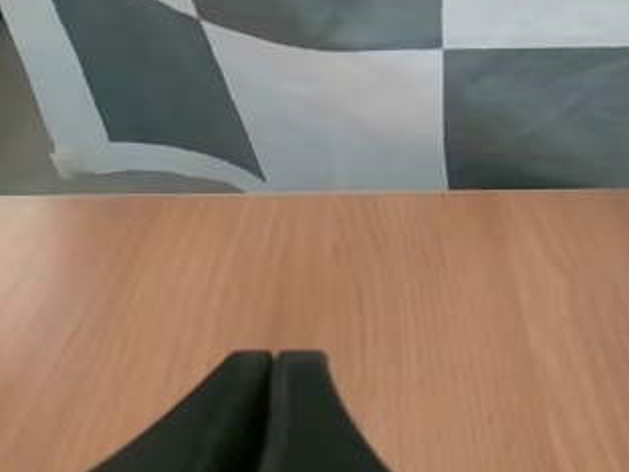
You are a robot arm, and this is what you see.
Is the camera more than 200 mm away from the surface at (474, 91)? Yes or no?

yes

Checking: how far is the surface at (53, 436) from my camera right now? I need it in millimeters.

~308 mm

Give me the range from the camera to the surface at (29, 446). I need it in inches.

~12 in

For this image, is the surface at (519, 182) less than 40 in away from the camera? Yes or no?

yes

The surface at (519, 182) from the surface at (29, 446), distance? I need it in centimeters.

~29 cm

